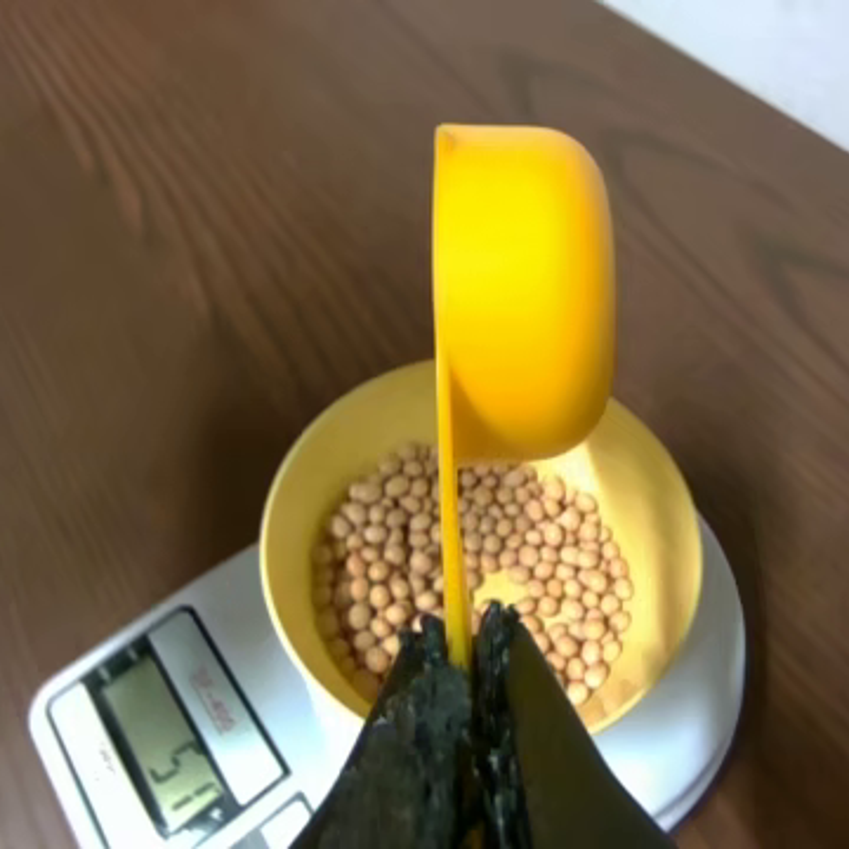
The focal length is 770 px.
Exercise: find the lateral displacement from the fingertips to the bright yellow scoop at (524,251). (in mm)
right 12 millimetres
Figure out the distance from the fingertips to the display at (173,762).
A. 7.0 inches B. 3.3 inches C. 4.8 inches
A
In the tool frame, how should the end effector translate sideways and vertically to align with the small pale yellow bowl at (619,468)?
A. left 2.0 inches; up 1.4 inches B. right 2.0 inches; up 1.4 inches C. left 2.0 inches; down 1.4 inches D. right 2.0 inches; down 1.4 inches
D
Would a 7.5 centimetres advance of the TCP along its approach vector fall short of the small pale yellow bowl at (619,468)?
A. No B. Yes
B
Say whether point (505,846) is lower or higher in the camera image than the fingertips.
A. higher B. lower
B
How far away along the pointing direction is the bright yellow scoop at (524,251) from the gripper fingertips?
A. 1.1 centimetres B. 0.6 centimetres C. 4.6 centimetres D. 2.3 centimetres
C
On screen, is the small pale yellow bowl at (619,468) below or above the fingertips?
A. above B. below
A
